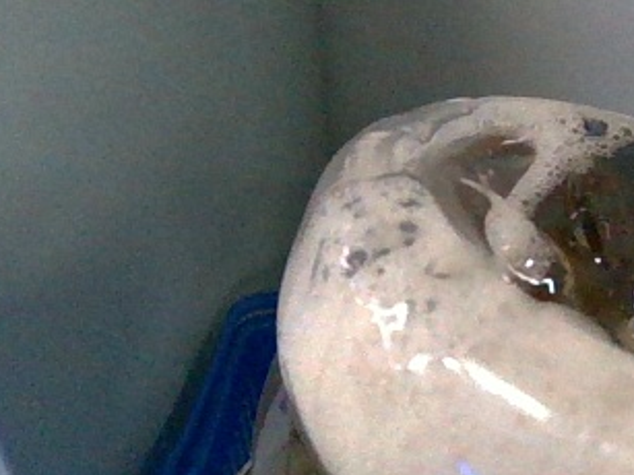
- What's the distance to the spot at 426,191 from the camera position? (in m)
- approx. 0.071 m
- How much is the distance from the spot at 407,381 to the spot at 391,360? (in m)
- approx. 0.002 m
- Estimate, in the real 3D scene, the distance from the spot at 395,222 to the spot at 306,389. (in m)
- approx. 0.015 m
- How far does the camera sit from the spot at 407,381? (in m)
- approx. 0.062 m
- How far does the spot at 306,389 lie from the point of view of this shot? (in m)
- approx. 0.066 m
